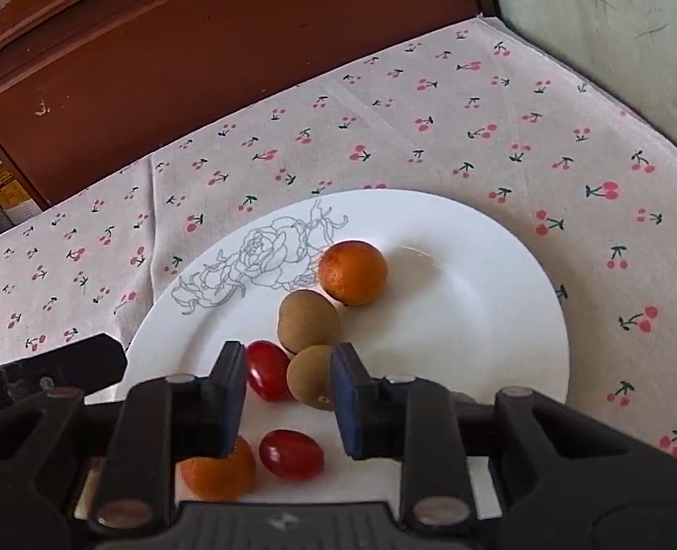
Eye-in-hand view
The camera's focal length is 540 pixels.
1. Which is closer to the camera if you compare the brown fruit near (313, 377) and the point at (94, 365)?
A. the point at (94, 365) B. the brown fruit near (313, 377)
A
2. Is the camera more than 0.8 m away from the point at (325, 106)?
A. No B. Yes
A
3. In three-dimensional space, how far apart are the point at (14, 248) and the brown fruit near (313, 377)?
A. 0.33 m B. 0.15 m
A
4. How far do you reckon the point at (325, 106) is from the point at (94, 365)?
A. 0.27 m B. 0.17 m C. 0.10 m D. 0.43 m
A
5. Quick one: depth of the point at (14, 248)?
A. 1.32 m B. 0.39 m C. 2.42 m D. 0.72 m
B
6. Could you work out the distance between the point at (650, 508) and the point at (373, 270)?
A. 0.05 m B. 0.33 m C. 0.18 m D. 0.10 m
C
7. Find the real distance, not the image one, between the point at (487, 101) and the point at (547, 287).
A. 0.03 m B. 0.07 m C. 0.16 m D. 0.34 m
C
